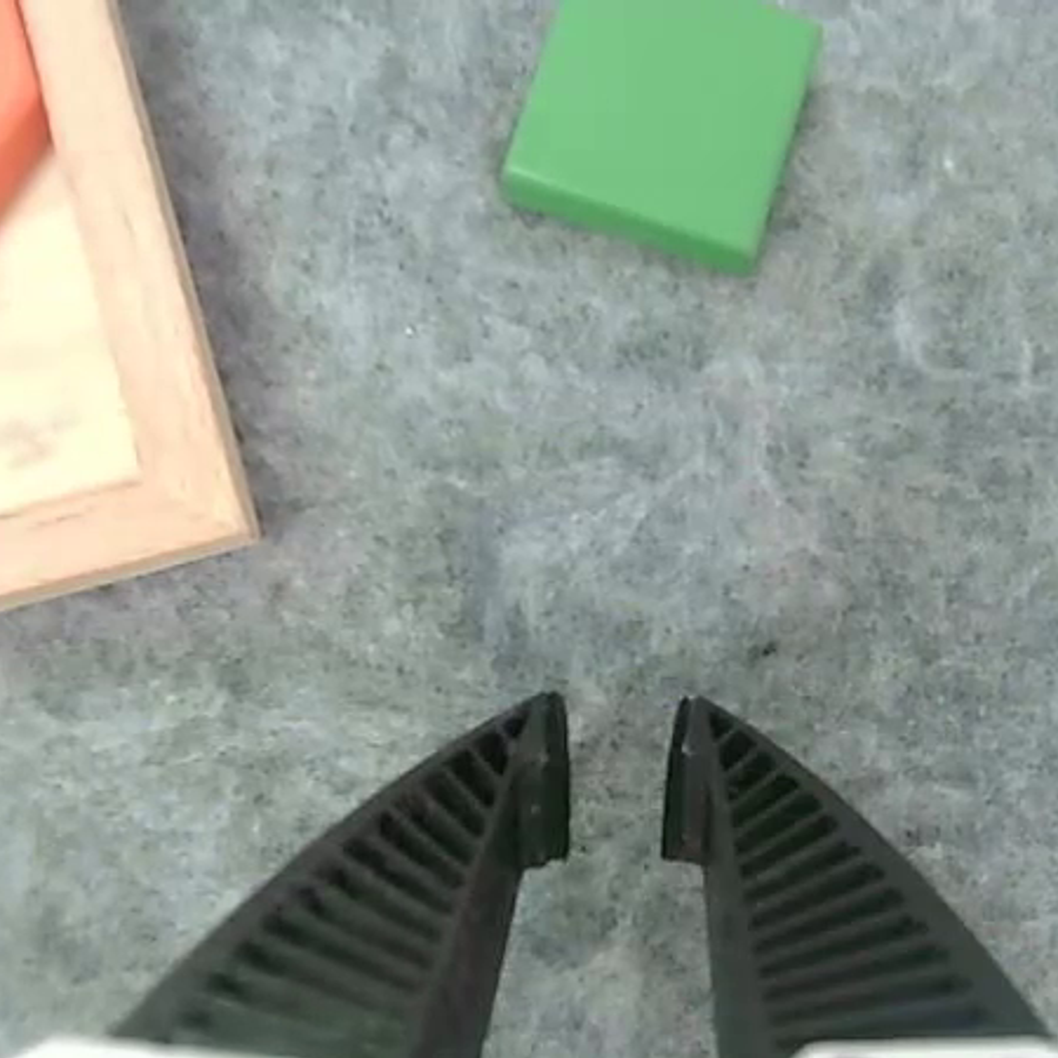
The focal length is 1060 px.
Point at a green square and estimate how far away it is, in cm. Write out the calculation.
Location: (666, 121)
Endpoints: (537, 72), (786, 149)
Size in pixels = √((786 - 537)² + (149 - 72)²) = 261 px
True size ≈ 3.5 cm
Distance from the camera = focal length · true size / size in pixels = 1060 · 3.5 / 261 = 14.2 cm
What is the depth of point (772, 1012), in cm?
8.6
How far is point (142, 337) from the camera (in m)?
0.131
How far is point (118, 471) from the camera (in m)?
0.135
